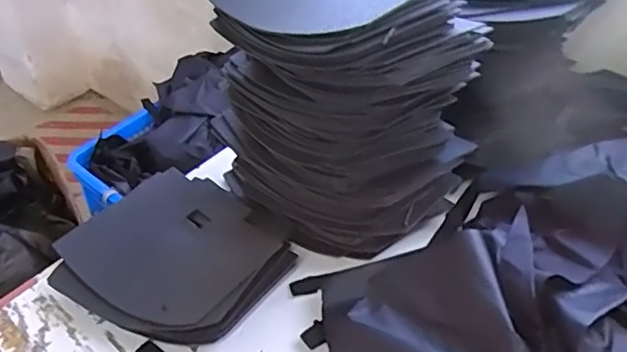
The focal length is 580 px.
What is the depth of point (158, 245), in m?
0.657
